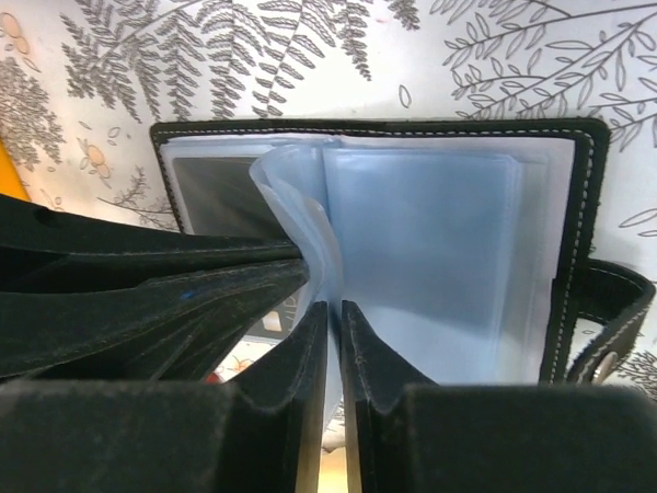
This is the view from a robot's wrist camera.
### Q: distance between point (54,127) and point (379,193)? Give it in metres.
approximately 0.168 m

### Does point (225,42) lie farther from the camera than point (534,69)?
yes

### closest to cam between point (42,160) and point (431,52)?
point (431,52)

### how far away is point (379,193) from the camera in this shot
Give it in metres.
approximately 0.139 m

### Please estimate how far point (42,160) lies from point (262,113). Give it in metres.
approximately 0.146 m

### Estimate, in the real 3D scene, the distance from point (225,42) to point (431,52). Give it in metres.
approximately 0.070 m

### For this image, determine the depth of point (54,127). Give it in metres.
approximately 0.207 m

### Depth reading at point (262,113)? Give it in metres.
approximately 0.151 m

